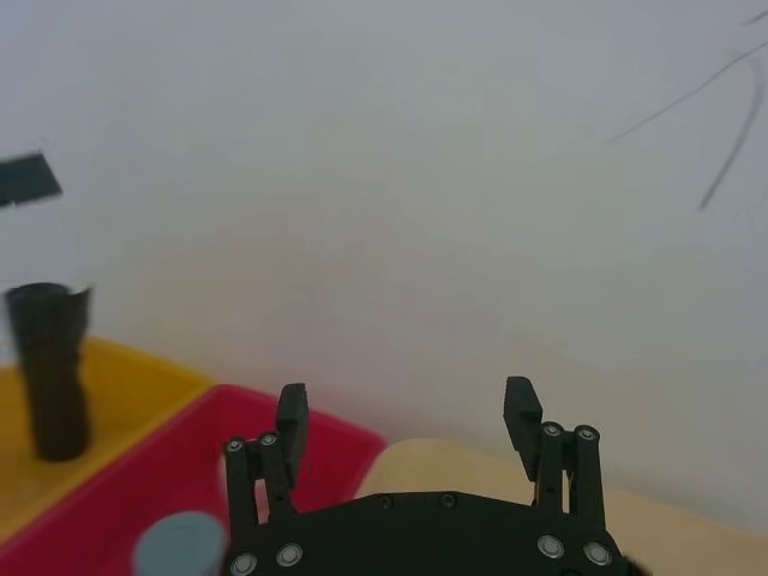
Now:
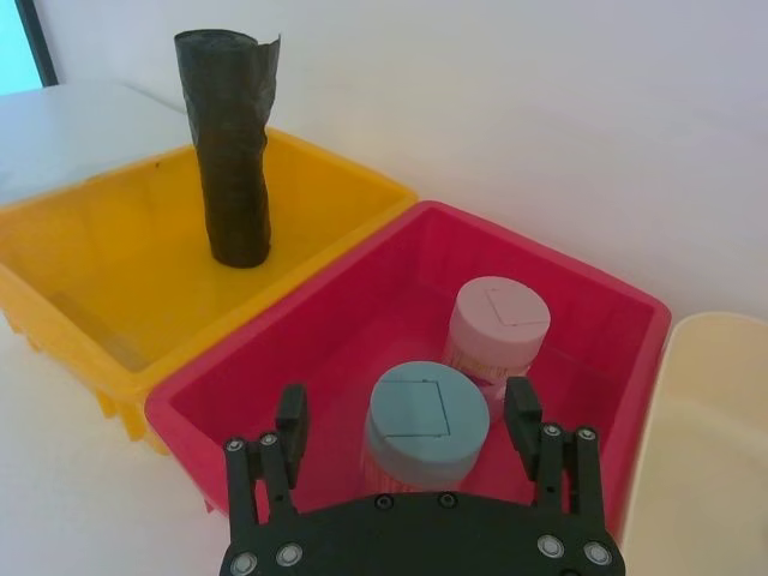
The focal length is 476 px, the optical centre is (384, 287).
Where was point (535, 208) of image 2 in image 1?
[310, 377]
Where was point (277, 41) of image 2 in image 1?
[88, 289]
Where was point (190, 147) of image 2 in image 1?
[16, 364]
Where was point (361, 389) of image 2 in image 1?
hidden
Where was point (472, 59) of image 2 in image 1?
[247, 280]
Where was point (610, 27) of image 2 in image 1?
[325, 261]
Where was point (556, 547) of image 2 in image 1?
on the gripper
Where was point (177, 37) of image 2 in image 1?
[8, 295]
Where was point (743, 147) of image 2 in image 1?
[417, 328]
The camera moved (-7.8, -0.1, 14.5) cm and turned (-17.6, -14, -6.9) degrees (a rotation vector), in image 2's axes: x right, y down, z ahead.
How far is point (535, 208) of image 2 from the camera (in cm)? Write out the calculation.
Match in image 1: (310, 377)
Lens distortion: small
Without the rotation = (310, 377) rotated by (17.6, 14, 6.9) degrees = (427, 227)
Parallax in x = 427 - 535 = -108 px
Pixels from centre = 427 - 384 = 43 px
Depth = (focal length * move right - pixels from centre * move ahead) / parallax = (476 * (-7.8) - 43 * 14.5) / (-108) = (-3712.8 - 623.5) / (-108) = -4336.3 / (-108) = 40.2 cm
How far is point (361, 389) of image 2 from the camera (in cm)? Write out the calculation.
Match in image 1: hidden, so can't triangulate
Depth ≈ 29.9 cm
